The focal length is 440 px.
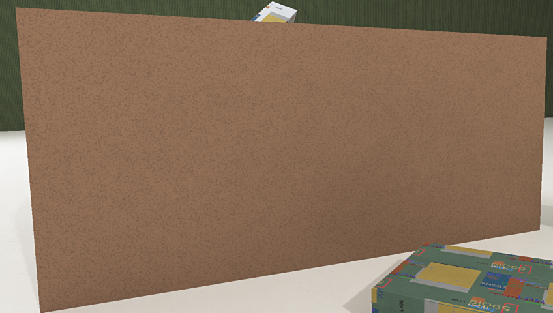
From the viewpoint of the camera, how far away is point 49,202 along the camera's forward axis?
0.814ft

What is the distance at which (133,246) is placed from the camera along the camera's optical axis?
267 mm

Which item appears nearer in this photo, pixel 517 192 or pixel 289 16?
pixel 517 192

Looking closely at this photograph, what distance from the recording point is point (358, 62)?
31.3cm

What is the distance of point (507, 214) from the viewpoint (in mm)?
379

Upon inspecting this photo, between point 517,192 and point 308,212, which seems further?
point 517,192

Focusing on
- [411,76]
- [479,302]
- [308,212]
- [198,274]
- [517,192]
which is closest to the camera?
[479,302]

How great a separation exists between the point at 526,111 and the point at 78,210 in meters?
0.358

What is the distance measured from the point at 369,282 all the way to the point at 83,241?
0.179 metres

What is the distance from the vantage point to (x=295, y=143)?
0.986 feet

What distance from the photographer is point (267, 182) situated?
0.295m

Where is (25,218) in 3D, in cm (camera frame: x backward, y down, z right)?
(-48.9, 6.9, -28.0)

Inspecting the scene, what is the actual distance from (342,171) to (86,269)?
0.178m

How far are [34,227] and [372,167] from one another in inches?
8.78

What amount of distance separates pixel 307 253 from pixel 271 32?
0.154m

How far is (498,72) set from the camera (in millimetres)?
362

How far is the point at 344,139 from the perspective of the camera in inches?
12.38

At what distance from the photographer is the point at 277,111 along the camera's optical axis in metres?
0.294

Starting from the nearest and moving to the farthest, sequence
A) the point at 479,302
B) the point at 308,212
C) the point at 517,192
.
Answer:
1. the point at 479,302
2. the point at 308,212
3. the point at 517,192

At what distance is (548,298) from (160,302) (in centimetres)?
20.6

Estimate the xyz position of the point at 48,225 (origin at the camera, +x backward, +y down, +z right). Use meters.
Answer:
(-0.249, 0.039, -0.129)

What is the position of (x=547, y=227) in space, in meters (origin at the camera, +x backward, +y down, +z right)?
(-0.403, 0.065, 0.248)

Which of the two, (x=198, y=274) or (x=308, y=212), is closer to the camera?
(x=198, y=274)
